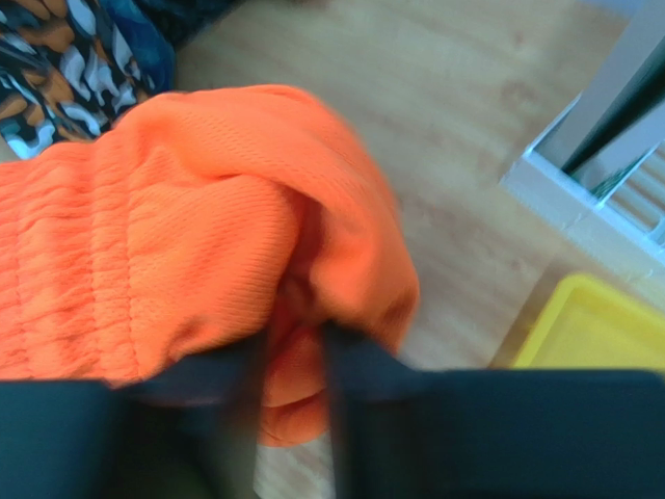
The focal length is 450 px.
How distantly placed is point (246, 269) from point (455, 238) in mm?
452

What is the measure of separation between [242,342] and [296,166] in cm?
4.0

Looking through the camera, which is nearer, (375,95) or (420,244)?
(420,244)

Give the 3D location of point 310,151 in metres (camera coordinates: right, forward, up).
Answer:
(-0.005, 0.100, 0.022)

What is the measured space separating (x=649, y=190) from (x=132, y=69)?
565 millimetres

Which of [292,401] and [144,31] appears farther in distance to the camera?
[144,31]

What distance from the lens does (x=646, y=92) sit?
346 millimetres

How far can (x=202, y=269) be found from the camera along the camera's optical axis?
0.096m

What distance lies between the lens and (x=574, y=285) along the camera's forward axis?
441 mm

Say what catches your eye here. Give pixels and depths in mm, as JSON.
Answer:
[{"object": "fabric", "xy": [168, 229], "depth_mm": 99}]

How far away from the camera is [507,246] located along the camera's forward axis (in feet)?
1.686

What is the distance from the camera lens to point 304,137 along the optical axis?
103 mm

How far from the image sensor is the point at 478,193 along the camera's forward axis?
528 mm

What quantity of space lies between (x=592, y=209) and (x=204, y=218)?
431 mm

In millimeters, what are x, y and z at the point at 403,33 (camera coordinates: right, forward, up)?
(89, 574, 274)

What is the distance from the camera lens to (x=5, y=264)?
0.105 m

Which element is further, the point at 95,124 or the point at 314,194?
the point at 95,124

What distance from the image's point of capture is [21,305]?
0.103m
